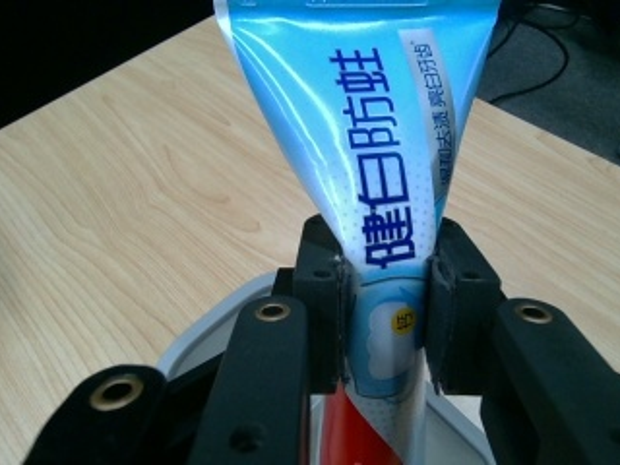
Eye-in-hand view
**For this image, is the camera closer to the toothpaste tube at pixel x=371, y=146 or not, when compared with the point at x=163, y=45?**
Yes.

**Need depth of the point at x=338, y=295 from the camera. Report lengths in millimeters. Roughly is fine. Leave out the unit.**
78

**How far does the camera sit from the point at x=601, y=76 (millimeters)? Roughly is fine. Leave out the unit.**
1345

